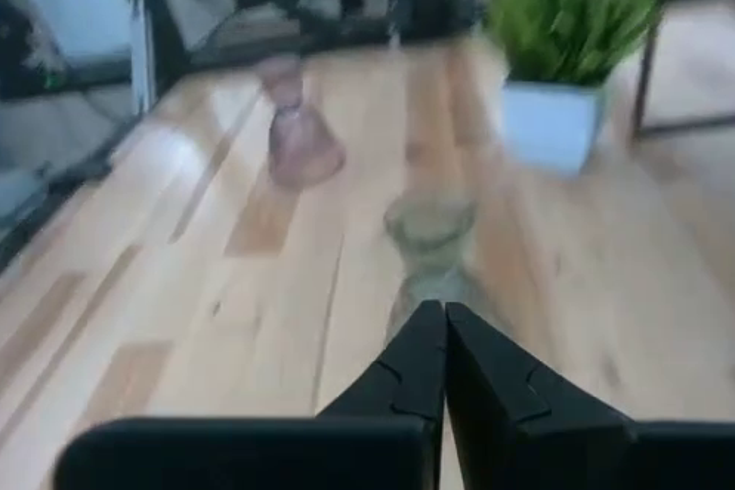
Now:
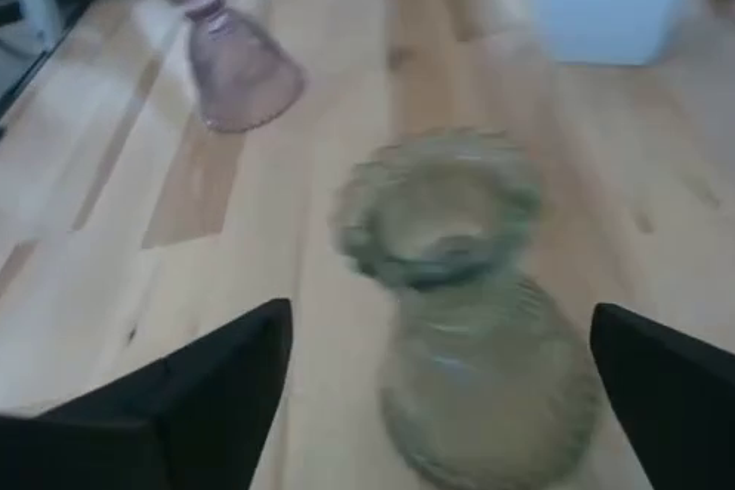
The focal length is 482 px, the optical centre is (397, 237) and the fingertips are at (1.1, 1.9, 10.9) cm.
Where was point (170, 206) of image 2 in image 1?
[244, 232]
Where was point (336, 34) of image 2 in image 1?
[370, 130]
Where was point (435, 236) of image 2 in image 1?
[428, 230]
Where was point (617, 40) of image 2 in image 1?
[557, 157]
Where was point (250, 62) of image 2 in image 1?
[311, 144]
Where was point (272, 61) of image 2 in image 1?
[325, 145]
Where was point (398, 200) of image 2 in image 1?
[412, 214]
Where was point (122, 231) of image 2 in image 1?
[208, 245]
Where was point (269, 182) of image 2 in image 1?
[316, 225]
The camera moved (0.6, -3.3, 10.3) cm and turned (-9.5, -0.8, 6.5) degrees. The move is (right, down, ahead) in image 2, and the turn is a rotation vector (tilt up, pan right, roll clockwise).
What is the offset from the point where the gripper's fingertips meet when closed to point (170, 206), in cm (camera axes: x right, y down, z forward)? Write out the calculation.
Same point in image 1: (244, 232)
Lens distortion: small
Without the rotation = (244, 232) rotated by (9.5, 0.8, -6.5) degrees = (245, 169)
Parallax in x = 245 - 170 = 75 px
Pixels from centre = 245 - 397 = -152 px
Depth = (focal length * move right - pixels from centre * move ahead) / parallax = (482 * 0.6 - (-152) * 10.3) / 75 = (289.2 - (-1565.6)) / 75 = 1854.8 / 75 = 24.7 cm
Right of the camera = (x - centre x) * depth / focal length = (170 - 397) * 24.7 / 482 = -11.6 cm
Down from the camera = (y - centre y) * depth / focal length = (206 - 237) * 24.7 / 482 = -1.6 cm
Offset = (right, down, depth) - fingertips = (-11.6, -1.6, 24.7) - (1.1, 1.9, 10.9) = (-12.7, -3.5, 13.8) cm
Would the fingertips close on that exact spot? no
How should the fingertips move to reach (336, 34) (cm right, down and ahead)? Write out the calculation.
Same point in image 1: (370, 130)
Lens distortion: small
Without the rotation = (370, 130) rotated by (9.5, 0.8, -6.5) degrees = (358, 46)
Parallax in x = 358 - 336 = 22 px
Pixels from centre = 358 - 397 = -39 px
Depth = (focal length * move right - pixels from centre * move ahead) / parallax = (482 * 0.6 - (-39) * 10.3) / 22 = (289.2 - (-401.7)) / 22 = 690.9 / 22 = 31.4 cm
Right of the camera = (x - centre x) * depth / focal length = (336 - 397) * 31.4 / 482 = -4.0 cm
Down from the camera = (y - centre y) * depth / focal length = (34 - 237) * 31.4 / 482 = -13.2 cm
Offset = (right, down, depth) - fingertips = (-4.0, -13.2, 31.4) - (1.1, 1.9, 10.9) = (-5.1, -15.1, 20.5) cm
Would the fingertips close on that exact spot? no
